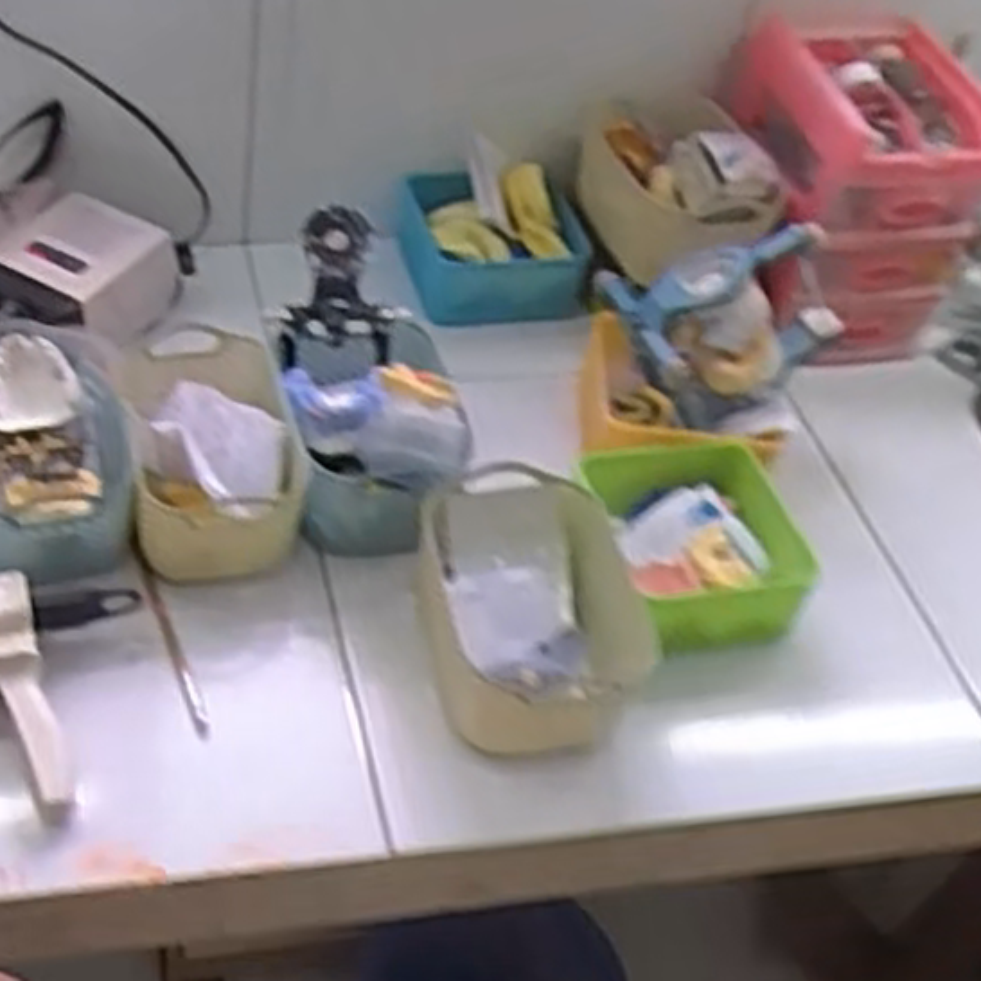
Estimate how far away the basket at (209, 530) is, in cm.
96.5
